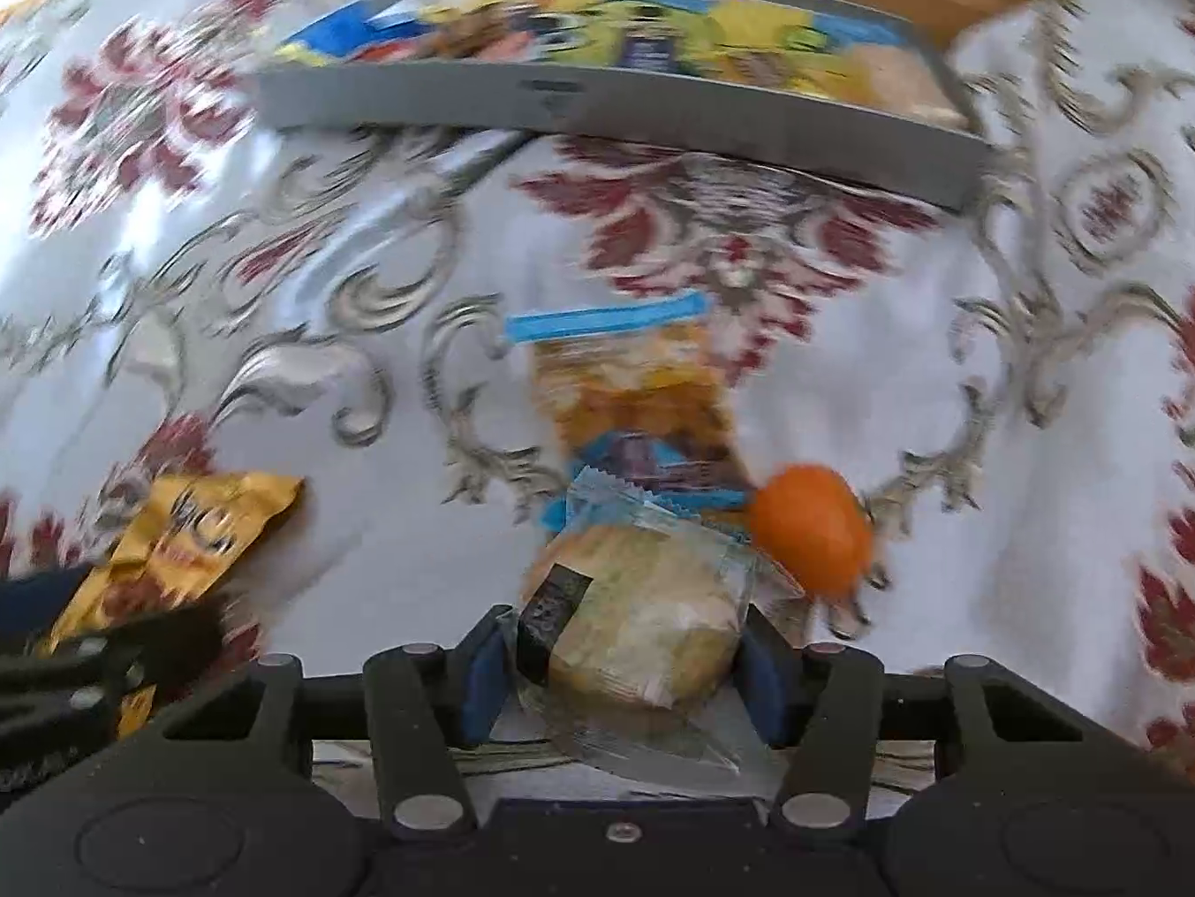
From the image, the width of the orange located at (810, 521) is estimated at 3.5 cm.
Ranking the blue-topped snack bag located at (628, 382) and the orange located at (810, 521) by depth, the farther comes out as the blue-topped snack bag.
